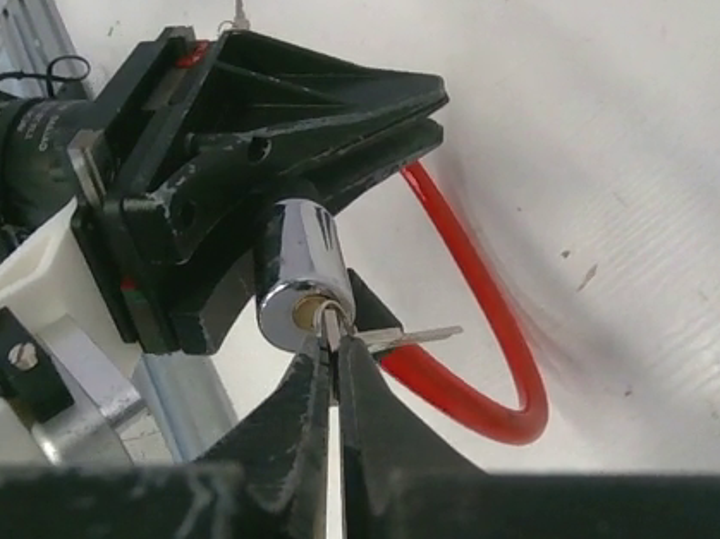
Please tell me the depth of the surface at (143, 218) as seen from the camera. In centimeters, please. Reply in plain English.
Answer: The surface at (143, 218) sits about 17.0 centimeters away.
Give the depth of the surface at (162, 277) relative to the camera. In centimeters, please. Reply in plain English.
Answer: The surface at (162, 277) sits about 18.9 centimeters away.
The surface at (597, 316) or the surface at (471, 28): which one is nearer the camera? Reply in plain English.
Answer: Closer: the surface at (597, 316)
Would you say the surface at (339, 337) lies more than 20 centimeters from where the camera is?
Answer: No.
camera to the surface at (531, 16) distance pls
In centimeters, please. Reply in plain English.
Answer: Close to 36.7 centimeters.
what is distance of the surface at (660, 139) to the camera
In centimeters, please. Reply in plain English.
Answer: 31.8 centimeters.
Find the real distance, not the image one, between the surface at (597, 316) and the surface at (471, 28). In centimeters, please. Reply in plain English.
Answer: Around 18.2 centimeters.
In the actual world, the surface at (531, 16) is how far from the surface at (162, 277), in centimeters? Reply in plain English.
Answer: roughly 27.2 centimeters
